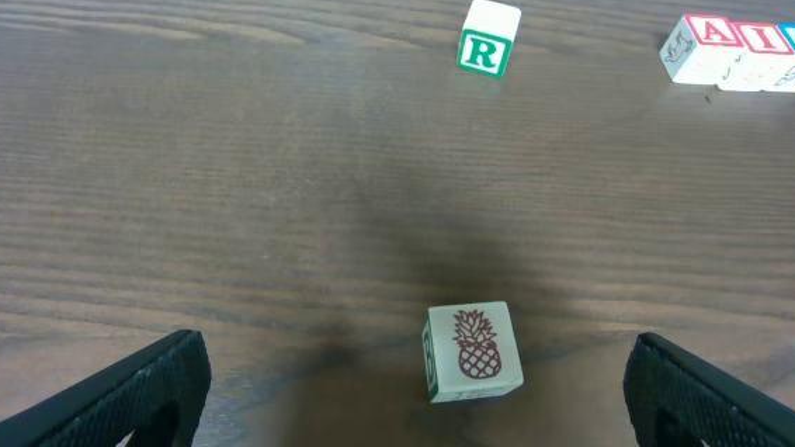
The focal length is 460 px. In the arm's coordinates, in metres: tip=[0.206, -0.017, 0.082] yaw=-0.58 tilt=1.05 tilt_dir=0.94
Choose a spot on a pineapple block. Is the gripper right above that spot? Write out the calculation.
Pineapple block: pixel (474, 368)
Spot straight below the gripper: (389, 420)
Offset right in the picture ≈ 0.027 m
Offset up in the picture ≈ 0.012 m
Picture right, in the arm's axes = (cos(yaw), sin(yaw)) = (cos(-0.58), sin(-0.58)) = (0.836, -0.548)
Picture up, in the arm's axes = (-sin(yaw), cos(yaw)) = (0.548, 0.836)
Move = offset right · picture right + offset up · picture up = 0.027 · (0.836, -0.548) + 0.012 · (0.548, 0.836) = (0.029, -0.005) m
Goal = tip + move = (0.206, -0.017) + (0.029, -0.005) = (0.235, -0.022) m
Length of the move = √(0.029² + (-0.005)²) = 0.029 m
Lined up (within 0.02 m)? 0.029 ≥ 0.02, so no
